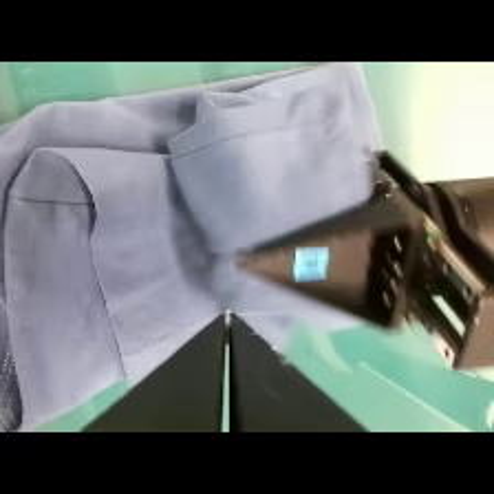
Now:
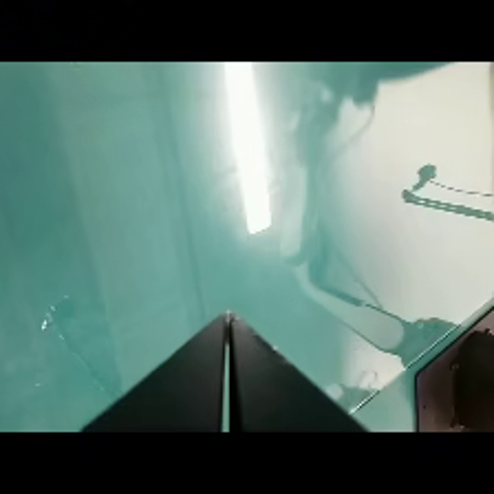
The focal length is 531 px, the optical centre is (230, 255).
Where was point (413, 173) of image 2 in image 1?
out of view
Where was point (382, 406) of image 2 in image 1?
out of view
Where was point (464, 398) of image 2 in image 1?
out of view
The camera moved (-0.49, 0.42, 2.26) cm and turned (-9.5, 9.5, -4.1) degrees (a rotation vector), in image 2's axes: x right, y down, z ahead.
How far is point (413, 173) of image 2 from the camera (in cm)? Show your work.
Match in image 1: out of view, so can't triangulate
Depth ≈ 63.4 cm
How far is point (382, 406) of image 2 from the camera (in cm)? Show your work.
Match in image 1: out of view, so can't triangulate
Depth ≈ 73.5 cm
